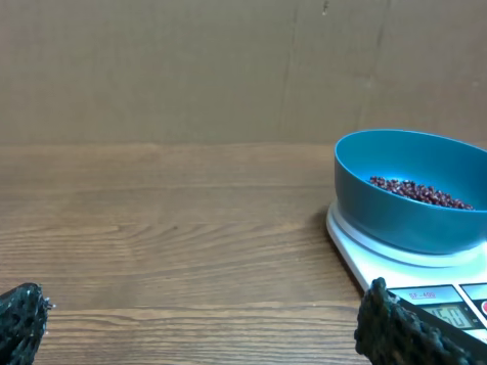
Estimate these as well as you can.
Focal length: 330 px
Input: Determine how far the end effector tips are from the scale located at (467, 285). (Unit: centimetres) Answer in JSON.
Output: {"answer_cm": 30.8}
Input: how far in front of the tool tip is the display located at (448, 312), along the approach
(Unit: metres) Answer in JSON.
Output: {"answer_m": 0.128}
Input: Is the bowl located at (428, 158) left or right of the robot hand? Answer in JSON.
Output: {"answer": "right"}
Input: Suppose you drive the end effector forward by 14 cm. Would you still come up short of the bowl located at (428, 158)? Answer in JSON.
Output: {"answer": true}
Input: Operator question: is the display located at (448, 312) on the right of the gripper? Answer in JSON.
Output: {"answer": true}
